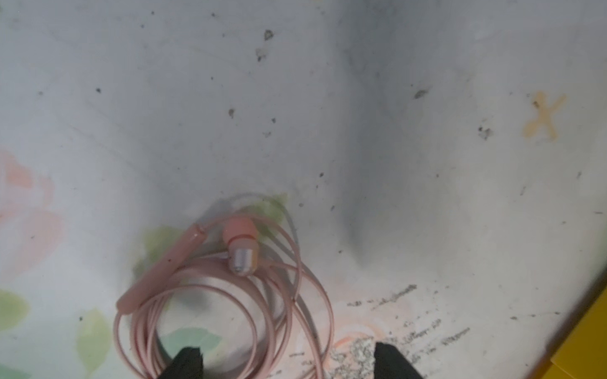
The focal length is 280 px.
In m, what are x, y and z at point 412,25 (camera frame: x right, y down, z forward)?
(0.039, -0.056, 0.106)

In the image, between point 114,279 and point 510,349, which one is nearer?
point 114,279

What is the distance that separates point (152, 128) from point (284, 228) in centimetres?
5.7

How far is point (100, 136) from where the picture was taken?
8.4 cm

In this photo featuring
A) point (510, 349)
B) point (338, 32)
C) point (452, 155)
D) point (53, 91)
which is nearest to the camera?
point (53, 91)

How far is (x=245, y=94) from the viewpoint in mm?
94

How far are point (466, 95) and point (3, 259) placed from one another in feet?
0.576

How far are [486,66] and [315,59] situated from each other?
73mm

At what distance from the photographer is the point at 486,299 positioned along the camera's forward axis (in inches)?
5.92

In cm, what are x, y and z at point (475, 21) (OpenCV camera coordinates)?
(6.6, -6.1, 11.3)

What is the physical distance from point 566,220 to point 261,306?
160 mm

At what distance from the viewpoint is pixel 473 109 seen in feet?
0.400

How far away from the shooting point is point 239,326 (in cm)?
11.4

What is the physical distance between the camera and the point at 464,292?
0.145m

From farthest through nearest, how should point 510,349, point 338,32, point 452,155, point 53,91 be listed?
point 510,349 > point 452,155 > point 338,32 > point 53,91

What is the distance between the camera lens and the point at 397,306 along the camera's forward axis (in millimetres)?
135

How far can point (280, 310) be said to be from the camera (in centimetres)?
11.7

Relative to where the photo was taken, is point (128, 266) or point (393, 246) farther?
point (393, 246)

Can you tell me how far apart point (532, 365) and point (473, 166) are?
0.130 metres

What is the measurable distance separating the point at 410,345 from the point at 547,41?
0.141 metres

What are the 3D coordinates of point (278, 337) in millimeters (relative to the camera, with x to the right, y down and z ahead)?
(-11, 60, 121)

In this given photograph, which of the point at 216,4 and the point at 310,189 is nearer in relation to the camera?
the point at 216,4

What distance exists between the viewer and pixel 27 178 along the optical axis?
0.081 meters
